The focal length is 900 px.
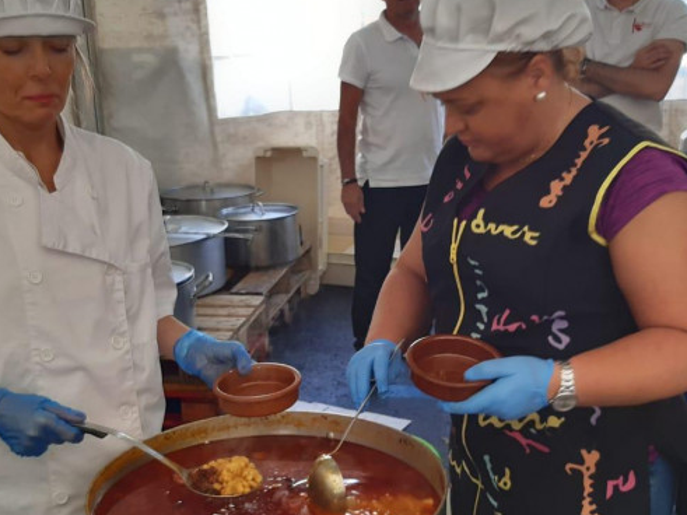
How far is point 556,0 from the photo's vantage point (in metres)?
1.57

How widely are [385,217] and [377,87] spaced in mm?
710

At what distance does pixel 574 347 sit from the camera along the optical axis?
1.60 metres

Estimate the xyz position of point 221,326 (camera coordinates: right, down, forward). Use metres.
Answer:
(-0.64, 0.36, 4.66)

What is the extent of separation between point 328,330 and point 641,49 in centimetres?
257

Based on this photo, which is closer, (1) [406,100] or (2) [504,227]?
(2) [504,227]

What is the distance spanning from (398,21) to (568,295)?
3.55 meters

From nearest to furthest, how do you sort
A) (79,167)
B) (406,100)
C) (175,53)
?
(79,167) < (406,100) < (175,53)

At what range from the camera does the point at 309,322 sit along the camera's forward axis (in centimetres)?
608

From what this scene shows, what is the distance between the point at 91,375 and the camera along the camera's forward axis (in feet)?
5.85

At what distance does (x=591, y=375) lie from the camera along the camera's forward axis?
4.85ft

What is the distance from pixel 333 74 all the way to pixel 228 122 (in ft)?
2.79

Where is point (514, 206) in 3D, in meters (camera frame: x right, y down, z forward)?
(0.30, -0.09, 1.62)

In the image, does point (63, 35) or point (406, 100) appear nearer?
point (63, 35)

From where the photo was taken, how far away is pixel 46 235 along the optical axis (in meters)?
1.72

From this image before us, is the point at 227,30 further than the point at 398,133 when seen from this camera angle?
Yes

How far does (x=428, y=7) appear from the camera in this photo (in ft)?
5.31

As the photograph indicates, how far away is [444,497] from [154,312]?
850 mm

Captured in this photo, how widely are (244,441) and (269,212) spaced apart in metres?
4.10

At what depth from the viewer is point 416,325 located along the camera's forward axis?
2.04m

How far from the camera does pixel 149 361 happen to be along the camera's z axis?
1.91 meters

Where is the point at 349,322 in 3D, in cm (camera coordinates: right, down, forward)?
(4, 44, 606)

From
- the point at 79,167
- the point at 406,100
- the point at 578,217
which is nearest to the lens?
the point at 578,217
